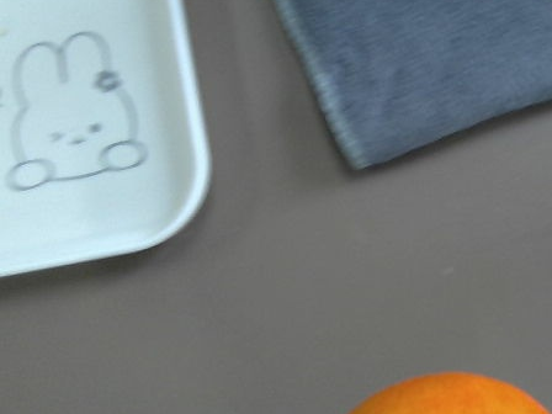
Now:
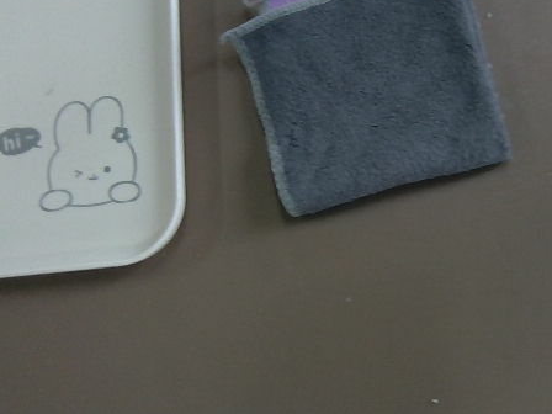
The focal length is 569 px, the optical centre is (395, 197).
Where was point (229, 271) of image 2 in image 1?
[277, 247]
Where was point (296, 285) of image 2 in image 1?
[368, 256]
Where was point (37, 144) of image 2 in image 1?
out of view
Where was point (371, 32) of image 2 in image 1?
out of view
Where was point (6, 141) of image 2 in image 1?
out of view
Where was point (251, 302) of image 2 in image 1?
[312, 284]
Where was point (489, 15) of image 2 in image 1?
out of view
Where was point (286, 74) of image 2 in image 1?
out of view
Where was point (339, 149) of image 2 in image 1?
[409, 74]
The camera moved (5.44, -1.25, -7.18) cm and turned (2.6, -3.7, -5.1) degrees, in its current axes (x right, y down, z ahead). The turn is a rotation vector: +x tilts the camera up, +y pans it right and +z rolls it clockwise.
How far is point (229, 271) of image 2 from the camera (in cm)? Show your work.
Match in image 1: (277, 247)
Lens distortion: small
With the camera's turn undone = (277, 247) rotated by (-2.6, 3.7, 5.1) degrees = (309, 263)
Disparity in x = 309 - 229 = 80 px
Pixels from centre = 309 - 395 = -86 px
Depth = (focal length * move right - pixels from centre * move ahead) / disparity = (569 * 5.44 - (-86) * (-7.18)) / 80 = (3095.36 - 617.48) / 80 = 2477.88 / 80 = 31.0 cm
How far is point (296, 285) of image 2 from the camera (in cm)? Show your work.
Match in image 1: (368, 256)
Lens distortion: small
With the camera's turn undone = (368, 256) rotated by (-2.6, 3.7, 5.1) degrees = (398, 281)
Disparity in x = 398 - 296 = 102 px
Pixels from centre = 398 - 395 = 3 px
Depth = (focal length * move right - pixels from centre * move ahead) / disparity = (569 * 5.44 - 3 * (-7.18)) / 102 = (3095.36 - (-21.54)) / 102 = 3116.9 / 102 = 30.6 cm
